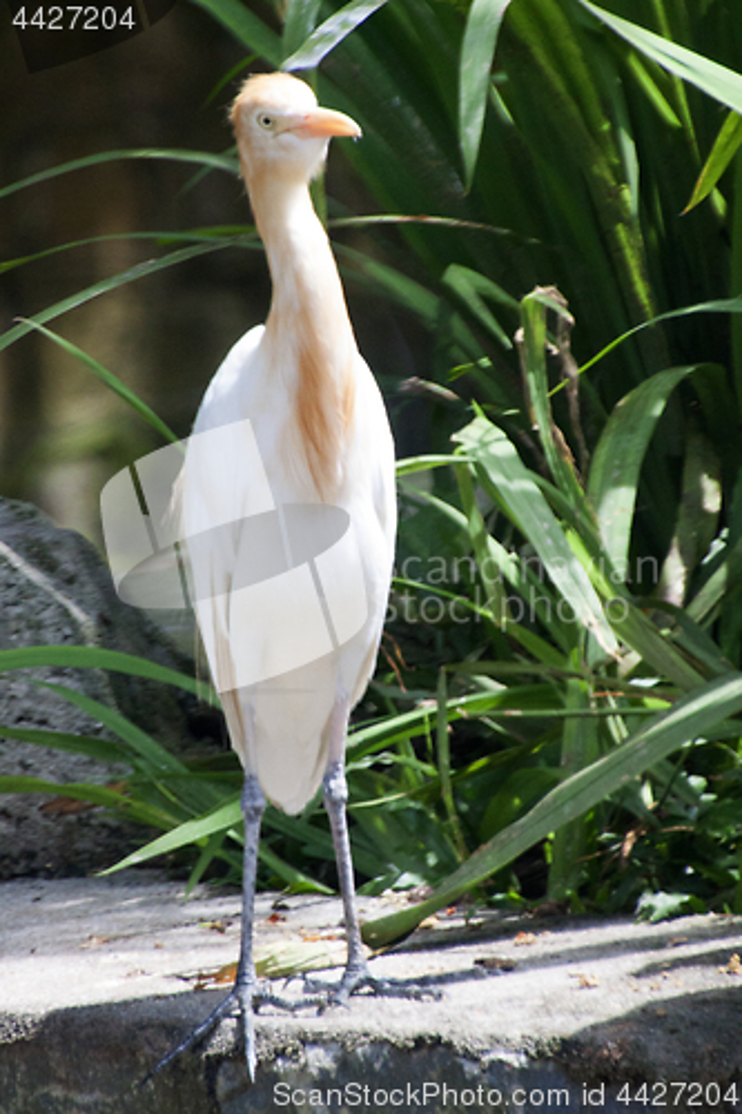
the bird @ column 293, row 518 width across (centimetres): 10.5
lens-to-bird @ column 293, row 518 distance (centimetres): 71.9
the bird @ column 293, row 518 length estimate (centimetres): 48.0
